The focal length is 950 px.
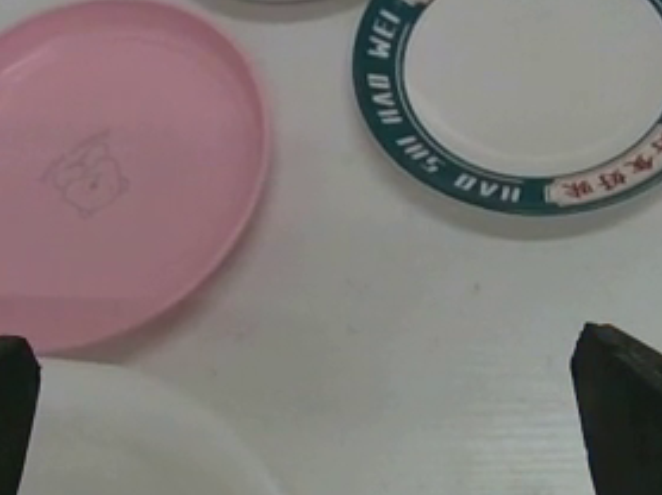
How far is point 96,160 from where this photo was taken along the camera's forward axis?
48.4 centimetres

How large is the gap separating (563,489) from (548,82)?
0.194 meters

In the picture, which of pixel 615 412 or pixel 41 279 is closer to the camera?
pixel 615 412

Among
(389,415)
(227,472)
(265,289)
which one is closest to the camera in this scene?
(227,472)

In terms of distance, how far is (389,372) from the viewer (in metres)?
0.413

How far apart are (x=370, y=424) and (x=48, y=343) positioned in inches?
6.02

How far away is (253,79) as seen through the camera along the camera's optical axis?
462mm

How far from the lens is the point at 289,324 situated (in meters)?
0.432

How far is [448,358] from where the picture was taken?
41.1cm

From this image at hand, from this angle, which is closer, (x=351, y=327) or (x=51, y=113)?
(x=351, y=327)

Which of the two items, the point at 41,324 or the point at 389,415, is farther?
the point at 41,324

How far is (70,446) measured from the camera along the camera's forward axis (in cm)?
30.7

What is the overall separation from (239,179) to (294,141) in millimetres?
35

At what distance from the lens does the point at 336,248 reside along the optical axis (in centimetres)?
44.3

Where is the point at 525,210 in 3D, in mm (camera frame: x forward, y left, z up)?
(416, -86, 16)

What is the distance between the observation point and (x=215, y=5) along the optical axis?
1.699ft

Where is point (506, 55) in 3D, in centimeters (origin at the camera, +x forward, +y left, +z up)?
(46.6, -8.7, 9.5)

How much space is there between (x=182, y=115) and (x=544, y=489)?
254mm

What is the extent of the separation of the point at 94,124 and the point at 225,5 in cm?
9.8

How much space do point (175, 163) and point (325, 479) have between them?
6.94 inches

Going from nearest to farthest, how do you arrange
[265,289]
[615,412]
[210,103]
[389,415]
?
[615,412]
[389,415]
[265,289]
[210,103]

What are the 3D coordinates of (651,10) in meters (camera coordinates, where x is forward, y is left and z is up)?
(0.460, -0.158, 0.117)

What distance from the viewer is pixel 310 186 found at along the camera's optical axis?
18.07 inches
